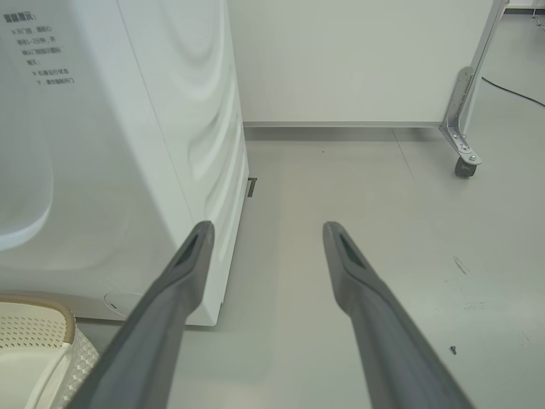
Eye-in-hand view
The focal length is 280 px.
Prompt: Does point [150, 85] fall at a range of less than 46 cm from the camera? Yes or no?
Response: yes

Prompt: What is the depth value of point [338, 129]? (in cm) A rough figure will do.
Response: From the viewpoint of this photo, point [338, 129] is 104 cm away.

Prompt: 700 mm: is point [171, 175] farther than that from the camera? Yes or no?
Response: no

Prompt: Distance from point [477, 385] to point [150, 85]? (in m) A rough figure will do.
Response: The direct distance between point [150, 85] and point [477, 385] works out to 0.61 m.

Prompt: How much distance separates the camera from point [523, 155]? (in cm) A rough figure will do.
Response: In this image, the depth of point [523, 155] is roughly 88 cm.

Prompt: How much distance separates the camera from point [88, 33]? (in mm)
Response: In camera coordinates, point [88, 33] has a depth of 182 mm.

